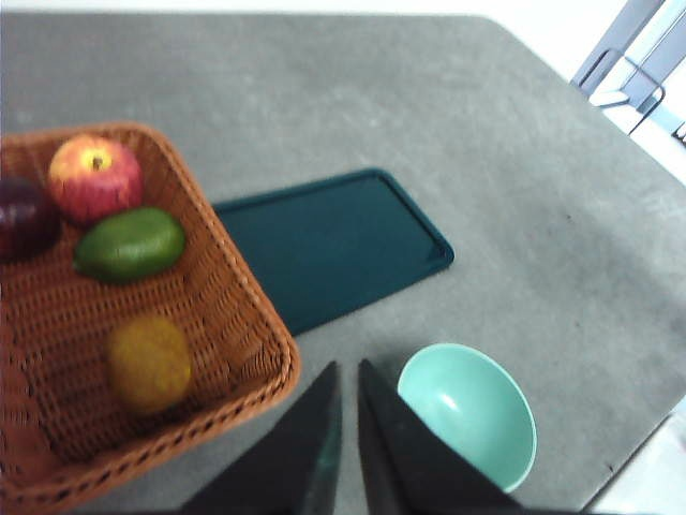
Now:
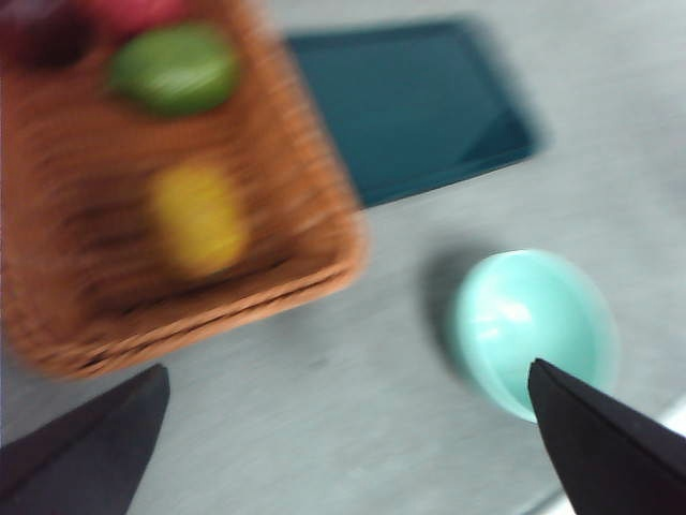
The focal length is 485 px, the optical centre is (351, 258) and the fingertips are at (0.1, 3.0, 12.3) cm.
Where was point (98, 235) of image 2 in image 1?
[61, 393]
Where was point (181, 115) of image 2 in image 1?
[135, 279]
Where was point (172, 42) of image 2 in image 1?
[129, 222]
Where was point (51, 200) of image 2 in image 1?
[21, 368]
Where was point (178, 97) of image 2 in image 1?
[132, 265]
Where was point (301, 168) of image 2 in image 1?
[239, 306]
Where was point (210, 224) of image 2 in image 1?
[160, 366]
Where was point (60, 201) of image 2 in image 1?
[28, 368]
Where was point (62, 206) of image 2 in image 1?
[30, 372]
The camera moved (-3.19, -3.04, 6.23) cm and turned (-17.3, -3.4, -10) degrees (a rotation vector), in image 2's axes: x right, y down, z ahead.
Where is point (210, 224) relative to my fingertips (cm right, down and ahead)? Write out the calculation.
In image 1: (160, 366)
Lens distortion: small
Without the rotation = (160, 366) rotated by (17.3, 3.4, 10) degrees = (192, 187)
Disparity in y = 187 − 224 = -37 px
Pixels from centre = 187 − 258 = -71 px
Depth = (focal length × move down − pixels from centre × move ahead) / disparity = (485 × (-3.04) − (-71) × 6.23) / (-37) = (-1474.4 − (-442.33)) / (-37) = -1032.07 / (-37) = 27.9 cm
Right of the camera = (x − centre x) × depth / focal length = (210 − 351) × 27.9 / 485 = -8.1 cm
Down from the camera = (y − centre y) × depth / focal length = (224 − 258) × 27.9 / 485 = -2.0 cm
Offset = (right, down, depth) − fingertips = (-8.1, -2.0, 27.9) − (0.1, 3.0, 12.3) = (-8.2, -5.0, 15.6) cm
Would closing now pinch that exact spot? no
